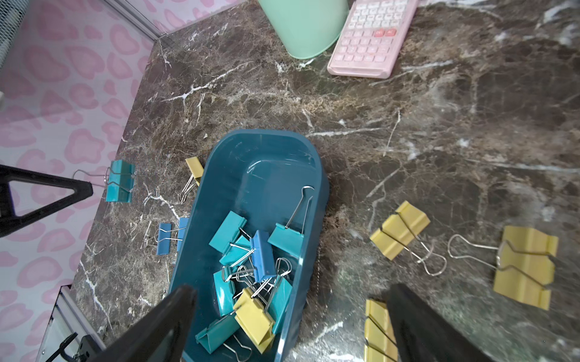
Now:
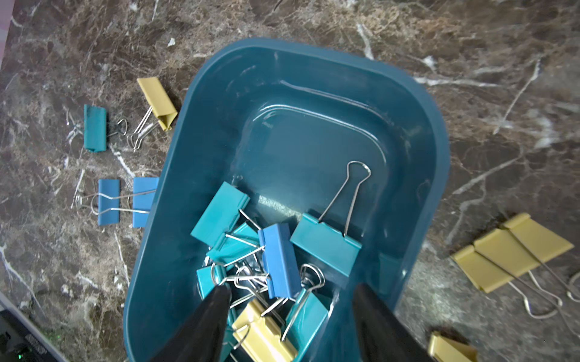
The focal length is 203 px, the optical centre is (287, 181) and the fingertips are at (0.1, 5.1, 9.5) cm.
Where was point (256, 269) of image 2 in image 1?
[249, 267]
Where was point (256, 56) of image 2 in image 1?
[240, 137]
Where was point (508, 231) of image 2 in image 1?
[398, 214]
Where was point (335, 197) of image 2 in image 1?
[295, 211]
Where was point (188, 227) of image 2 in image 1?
[208, 240]
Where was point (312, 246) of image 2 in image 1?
[281, 243]
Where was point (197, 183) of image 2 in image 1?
[215, 213]
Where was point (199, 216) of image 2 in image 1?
[214, 233]
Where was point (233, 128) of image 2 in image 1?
[236, 178]
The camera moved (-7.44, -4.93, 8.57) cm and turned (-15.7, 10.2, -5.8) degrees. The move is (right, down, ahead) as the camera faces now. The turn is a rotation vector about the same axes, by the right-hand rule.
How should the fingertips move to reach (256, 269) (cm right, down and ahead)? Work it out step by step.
In image 1: (249, 267)
Lens distortion: small
Without the rotation = (249, 267) rotated by (15.7, -10.2, 5.8) degrees = (208, 204)
Parallax in y = 204 - 269 = -65 px
Pixels from centre = 204 - 181 = 23 px
Depth = (focal length * move down - pixels from centre * move ahead) / parallax = (203 * (-4.93) - 23 * 8.57) / (-65) = (-1000.79 - 197.11) / (-65) = -1197.9 / (-65) = 18.4 cm
Right of the camera: about -2.8 cm
Down from the camera: about 7.5 cm
From the fingertips = (right, down, depth) - fingertips = (-2.8, 7.5, 18.4) - (0.1, 5.1, 9.5) = (-2.9, 2.4, 8.9) cm
Between the fingers? no
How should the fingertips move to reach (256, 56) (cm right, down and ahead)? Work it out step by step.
In image 1: (240, 137)
Lens distortion: small
Without the rotation = (240, 137) rotated by (15.7, -10.2, 5.8) degrees = (201, 61)
Parallax in x = 201 - 256 = -55 px
Pixels from centre = 201 - 287 = -86 px
Depth = (focal length * move right - pixels from centre * move ahead) / parallax = (203 * (-7.44) - (-86) * 8.57) / (-55) = (-1510.32 - (-737.02)) / (-55) = -773.3 / (-55) = 14.1 cm
Right of the camera: about -2.2 cm
Down from the camera: about -8.1 cm
From the fingertips = (right, down, depth) - fingertips = (-2.2, -8.1, 14.1) - (0.1, 5.1, 9.5) = (-2.3, -13.2, 4.6) cm
Between the fingers? no
